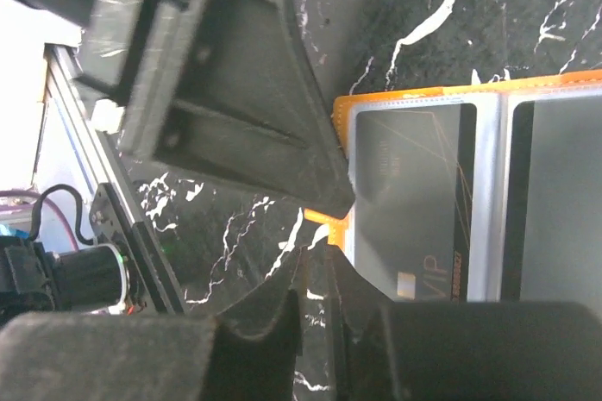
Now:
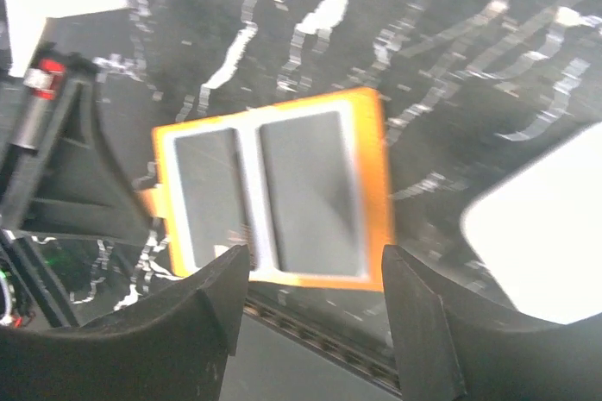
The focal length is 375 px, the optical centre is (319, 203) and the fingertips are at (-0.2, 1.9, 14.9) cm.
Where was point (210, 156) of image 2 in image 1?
[417, 142]
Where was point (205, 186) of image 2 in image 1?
[397, 187]
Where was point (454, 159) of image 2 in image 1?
out of view
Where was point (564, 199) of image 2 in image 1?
out of view
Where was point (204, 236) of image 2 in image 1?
[379, 261]
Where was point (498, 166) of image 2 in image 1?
out of view
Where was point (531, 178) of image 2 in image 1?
out of view
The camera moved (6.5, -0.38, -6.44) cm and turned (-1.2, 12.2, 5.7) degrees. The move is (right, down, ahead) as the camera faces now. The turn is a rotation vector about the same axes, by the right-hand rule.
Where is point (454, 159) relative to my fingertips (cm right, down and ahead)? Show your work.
In image 1: out of view, so can't triangulate
Depth ≈ 17.3 cm
Right of the camera = (x - centre x) * depth / focal length = (454 - 319) * 17.3 / 375 = 6.2 cm
Down from the camera = (y - centre y) * depth / focal length = (159 - 203) * 17.3 / 375 = -2.0 cm
From the fingertips = (right, down, depth) - fingertips = (6.2, -2.0, 17.3) - (-0.2, 1.9, 14.9) = (6.4, -3.9, 2.4) cm
Between the fingers? no
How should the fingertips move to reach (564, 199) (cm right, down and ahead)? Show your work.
In image 1: out of view, so can't triangulate
Depth ≈ 13.7 cm
Right of the camera = (x - centre x) * depth / focal length = (564 - 319) * 13.7 / 375 = 9.0 cm
Down from the camera = (y - centre y) * depth / focal length = (199 - 203) * 13.7 / 375 = -0.1 cm
From the fingertips = (right, down, depth) - fingertips = (9.0, -0.1, 13.7) - (-0.2, 1.9, 14.9) = (9.2, -2.0, -1.2) cm
Between the fingers? no
